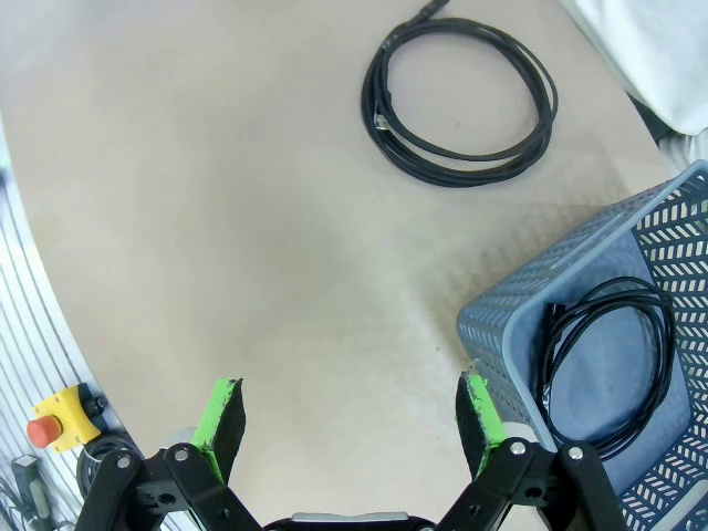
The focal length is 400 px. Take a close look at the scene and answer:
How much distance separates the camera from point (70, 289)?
305 millimetres

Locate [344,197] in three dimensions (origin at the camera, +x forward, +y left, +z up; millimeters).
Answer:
(313, 7, 60)

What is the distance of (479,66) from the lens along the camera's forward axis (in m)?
0.318

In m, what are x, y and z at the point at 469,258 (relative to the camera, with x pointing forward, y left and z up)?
(0.315, -0.094, 0.012)

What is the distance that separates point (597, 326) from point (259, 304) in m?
0.297

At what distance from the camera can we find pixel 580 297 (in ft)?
1.026

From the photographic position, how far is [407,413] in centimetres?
31.2

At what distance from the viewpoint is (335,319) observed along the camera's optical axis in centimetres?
31.1

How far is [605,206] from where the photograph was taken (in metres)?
0.319

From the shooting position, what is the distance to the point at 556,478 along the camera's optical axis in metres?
0.080

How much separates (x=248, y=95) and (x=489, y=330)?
0.876 feet

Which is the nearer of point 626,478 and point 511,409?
point 511,409

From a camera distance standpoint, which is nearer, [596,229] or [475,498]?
[475,498]

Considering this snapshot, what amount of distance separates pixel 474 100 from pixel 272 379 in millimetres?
293

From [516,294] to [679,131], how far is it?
0.315 metres

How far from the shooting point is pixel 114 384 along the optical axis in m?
0.305

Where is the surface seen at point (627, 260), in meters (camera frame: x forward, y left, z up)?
(0.315, -0.258, 0.012)

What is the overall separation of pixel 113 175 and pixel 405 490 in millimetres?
381

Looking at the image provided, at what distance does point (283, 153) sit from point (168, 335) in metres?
0.179

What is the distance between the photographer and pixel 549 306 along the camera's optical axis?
1.023 ft

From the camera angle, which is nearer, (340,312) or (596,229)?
(596,229)

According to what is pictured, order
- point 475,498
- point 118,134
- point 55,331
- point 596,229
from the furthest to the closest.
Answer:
1. point 55,331
2. point 118,134
3. point 596,229
4. point 475,498

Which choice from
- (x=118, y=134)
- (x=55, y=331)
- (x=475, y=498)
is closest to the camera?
(x=475, y=498)
